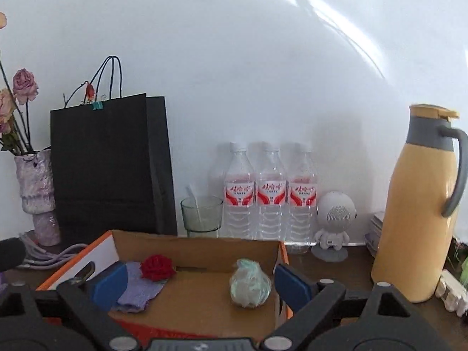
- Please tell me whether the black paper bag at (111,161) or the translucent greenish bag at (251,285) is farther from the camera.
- It would be the black paper bag.
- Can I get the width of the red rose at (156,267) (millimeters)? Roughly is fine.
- I'd say 55 mm.
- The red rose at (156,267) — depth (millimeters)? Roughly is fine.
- It's 442 mm away.
